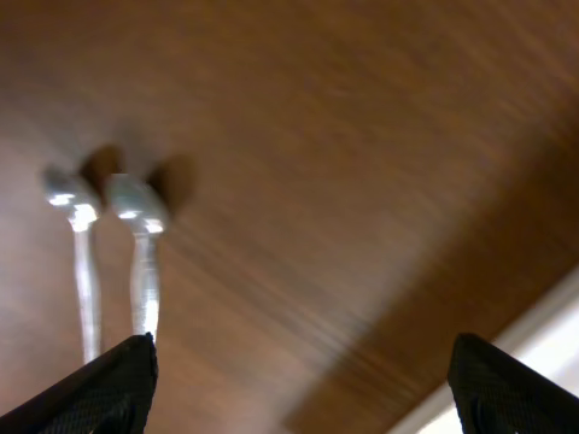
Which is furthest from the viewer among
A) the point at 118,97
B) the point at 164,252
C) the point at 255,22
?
the point at 164,252

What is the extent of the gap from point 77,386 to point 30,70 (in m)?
0.19

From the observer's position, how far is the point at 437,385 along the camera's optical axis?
22.6cm

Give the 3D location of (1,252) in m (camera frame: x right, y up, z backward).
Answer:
(-0.173, -0.021, -0.241)

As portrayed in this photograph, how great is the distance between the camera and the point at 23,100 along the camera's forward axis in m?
0.21

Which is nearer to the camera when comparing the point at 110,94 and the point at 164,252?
the point at 110,94

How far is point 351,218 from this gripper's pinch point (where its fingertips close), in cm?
11.4

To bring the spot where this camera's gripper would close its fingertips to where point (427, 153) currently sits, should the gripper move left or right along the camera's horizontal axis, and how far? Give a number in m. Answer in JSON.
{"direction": "right", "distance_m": 0.063}

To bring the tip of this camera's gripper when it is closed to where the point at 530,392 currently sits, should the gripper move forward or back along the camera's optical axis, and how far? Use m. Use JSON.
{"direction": "back", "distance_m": 0.032}

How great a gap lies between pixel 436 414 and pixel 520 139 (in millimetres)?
168

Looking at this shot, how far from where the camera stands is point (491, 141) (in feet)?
0.58

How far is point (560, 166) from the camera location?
176mm

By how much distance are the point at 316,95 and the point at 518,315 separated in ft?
0.51

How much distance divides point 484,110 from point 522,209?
53mm

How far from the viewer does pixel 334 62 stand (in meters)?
0.18

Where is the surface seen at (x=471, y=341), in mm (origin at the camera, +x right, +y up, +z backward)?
(40, -28, -84)

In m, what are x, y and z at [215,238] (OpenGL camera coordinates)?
(-0.040, -0.012, -0.217)

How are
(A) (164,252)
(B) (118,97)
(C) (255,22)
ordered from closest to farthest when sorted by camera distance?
1. (C) (255,22)
2. (B) (118,97)
3. (A) (164,252)

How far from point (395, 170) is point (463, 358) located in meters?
0.12

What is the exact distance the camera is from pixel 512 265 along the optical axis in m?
0.20

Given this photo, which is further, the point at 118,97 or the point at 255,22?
the point at 118,97

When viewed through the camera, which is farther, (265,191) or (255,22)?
(265,191)

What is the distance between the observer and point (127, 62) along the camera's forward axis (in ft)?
0.63

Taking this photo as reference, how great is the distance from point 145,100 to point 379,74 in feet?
0.37

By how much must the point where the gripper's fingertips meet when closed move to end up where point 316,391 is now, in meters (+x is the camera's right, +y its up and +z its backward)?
(0.014, -0.074, -0.146)

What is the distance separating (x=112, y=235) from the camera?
225 millimetres

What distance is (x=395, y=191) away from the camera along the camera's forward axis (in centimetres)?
19.2
